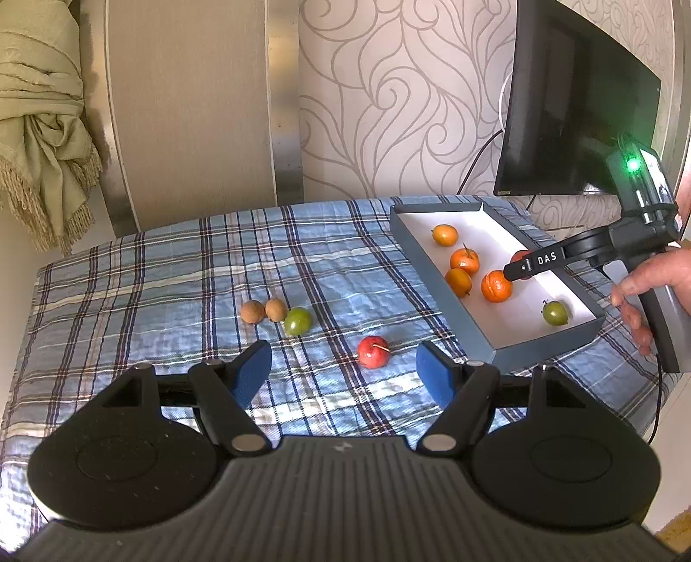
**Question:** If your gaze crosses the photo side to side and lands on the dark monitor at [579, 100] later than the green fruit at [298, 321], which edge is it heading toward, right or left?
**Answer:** right

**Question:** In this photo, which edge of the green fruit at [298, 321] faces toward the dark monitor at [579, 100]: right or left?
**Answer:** right

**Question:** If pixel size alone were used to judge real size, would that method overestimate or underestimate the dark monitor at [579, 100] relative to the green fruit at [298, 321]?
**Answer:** underestimate

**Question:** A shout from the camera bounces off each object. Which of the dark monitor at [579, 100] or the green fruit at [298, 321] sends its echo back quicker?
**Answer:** the green fruit

